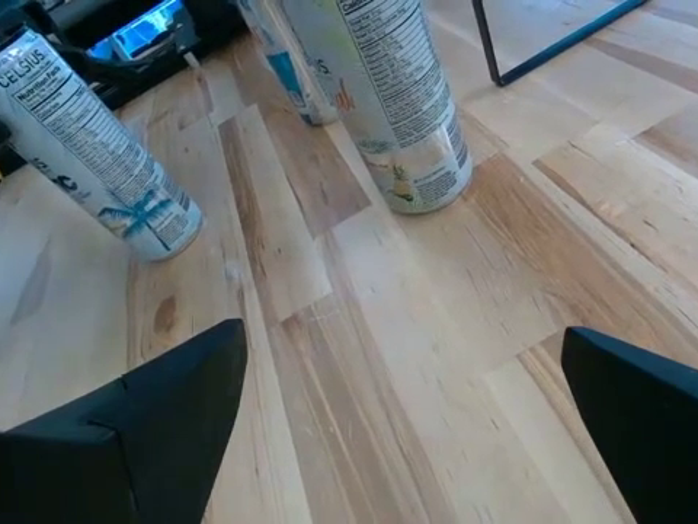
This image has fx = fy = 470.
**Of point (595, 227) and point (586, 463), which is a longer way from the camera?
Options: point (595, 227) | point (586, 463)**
point (595, 227)

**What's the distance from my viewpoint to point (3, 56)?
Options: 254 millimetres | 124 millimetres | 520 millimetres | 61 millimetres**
254 millimetres

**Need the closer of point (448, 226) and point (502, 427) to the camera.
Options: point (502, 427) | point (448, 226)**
point (502, 427)

